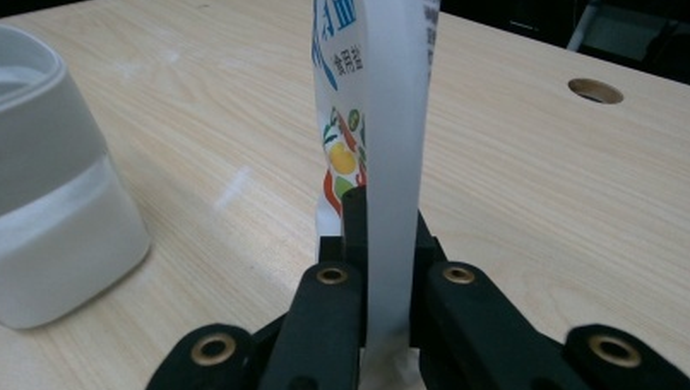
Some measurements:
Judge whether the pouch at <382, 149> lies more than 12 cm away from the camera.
No.
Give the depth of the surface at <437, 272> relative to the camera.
The distance from the camera to the surface at <437, 272> comes out to 7.5 cm.
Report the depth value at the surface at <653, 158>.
The z-distance from the camera to the surface at <653, 158> is 28.4 cm.
